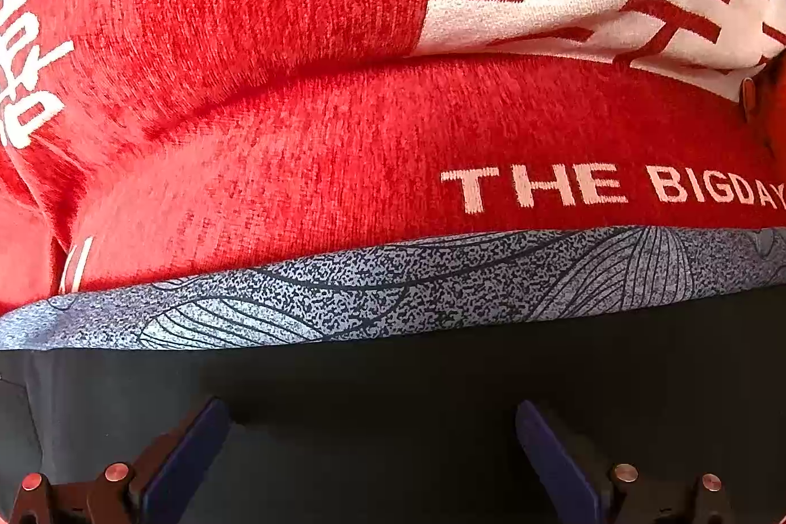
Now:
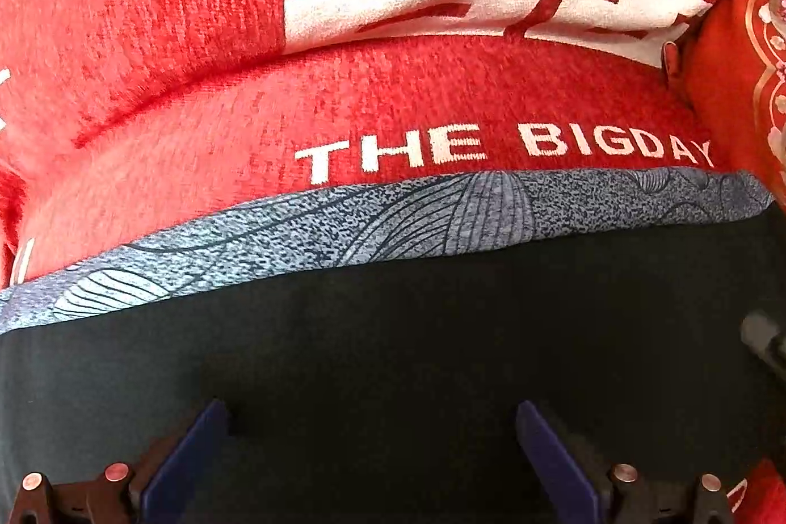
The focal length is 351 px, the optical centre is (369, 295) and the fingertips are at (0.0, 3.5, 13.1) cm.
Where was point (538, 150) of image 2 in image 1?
[666, 195]
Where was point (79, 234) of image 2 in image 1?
[159, 239]
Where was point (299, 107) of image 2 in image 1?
[434, 120]
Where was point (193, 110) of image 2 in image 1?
[298, 108]
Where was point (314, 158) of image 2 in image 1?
[464, 182]
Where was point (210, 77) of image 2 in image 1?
[318, 72]
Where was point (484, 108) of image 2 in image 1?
[615, 146]
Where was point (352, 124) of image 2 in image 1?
[496, 148]
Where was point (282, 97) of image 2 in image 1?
[410, 107]
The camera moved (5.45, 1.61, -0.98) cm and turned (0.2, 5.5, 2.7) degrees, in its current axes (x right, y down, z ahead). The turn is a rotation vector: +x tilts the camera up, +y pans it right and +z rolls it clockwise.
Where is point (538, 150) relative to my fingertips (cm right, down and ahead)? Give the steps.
In image 1: (666, 195)
Lens distortion: too large to triangulate
Depth ~ 15.7 cm
Right of the camera ~ 8.9 cm
Down from the camera ~ -7.6 cm
Offset = (right, down, depth) - fingertips = (8.9, -7.6, 15.7) - (0.0, 3.5, 13.1) = (8.9, -11.1, 2.6) cm
Is that point where the fingertips would close? no
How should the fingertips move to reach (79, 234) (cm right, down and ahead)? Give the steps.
In image 1: (159, 239)
Lens distortion: too large to triangulate
Depth ~ 17.6 cm
Right of the camera ~ -19.8 cm
Down from the camera ~ -4.2 cm
Offset = (right, down, depth) - fingertips = (-19.8, -4.2, 17.6) - (0.0, 3.5, 13.1) = (-19.8, -7.7, 4.5) cm
Is that point where the fingertips would close? no
